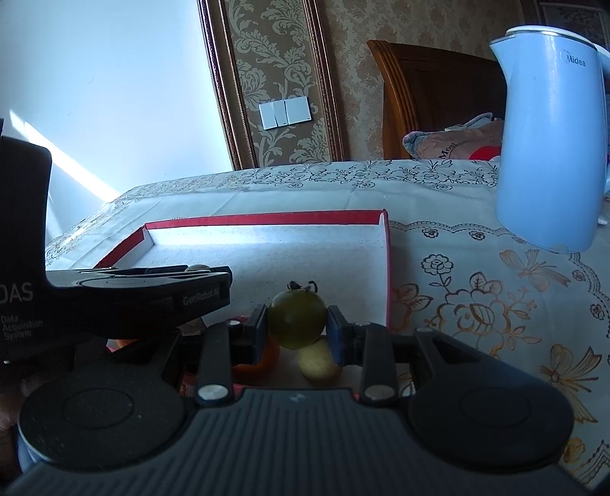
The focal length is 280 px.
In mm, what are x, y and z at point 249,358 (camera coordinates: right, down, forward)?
(-16, 41, 93)

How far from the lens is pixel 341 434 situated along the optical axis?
44 mm

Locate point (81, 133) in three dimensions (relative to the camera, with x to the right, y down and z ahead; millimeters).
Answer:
(-730, -368, 709)

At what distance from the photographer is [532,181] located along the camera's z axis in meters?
0.211

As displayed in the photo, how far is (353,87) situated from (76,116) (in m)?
1.044

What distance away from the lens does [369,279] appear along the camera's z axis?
23.5 centimetres

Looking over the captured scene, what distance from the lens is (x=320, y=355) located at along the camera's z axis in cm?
13.8

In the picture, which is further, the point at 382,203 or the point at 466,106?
the point at 466,106

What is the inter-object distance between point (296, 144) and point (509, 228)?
81.2cm

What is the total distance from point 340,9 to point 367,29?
0.149 m

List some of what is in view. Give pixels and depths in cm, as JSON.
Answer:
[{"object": "stemmed tomato", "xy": [297, 315], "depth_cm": 13.0}]

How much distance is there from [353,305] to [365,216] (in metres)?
0.098

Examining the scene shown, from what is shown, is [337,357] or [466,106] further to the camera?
[466,106]

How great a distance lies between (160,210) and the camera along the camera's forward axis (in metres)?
0.515

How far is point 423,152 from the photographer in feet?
2.994

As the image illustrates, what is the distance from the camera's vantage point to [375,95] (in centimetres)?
104.8

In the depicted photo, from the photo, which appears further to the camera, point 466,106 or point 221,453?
point 466,106

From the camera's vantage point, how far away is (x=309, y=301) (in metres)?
0.134
